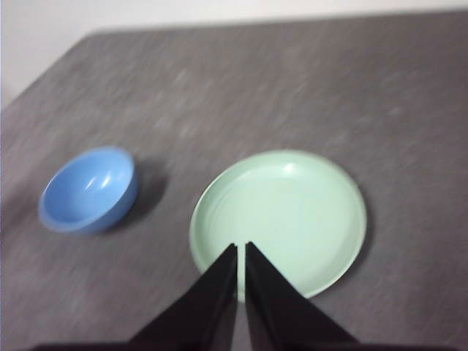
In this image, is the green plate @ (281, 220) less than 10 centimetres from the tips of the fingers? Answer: No.
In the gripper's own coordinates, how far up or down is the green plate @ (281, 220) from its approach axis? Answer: Down: 12.4 centimetres.
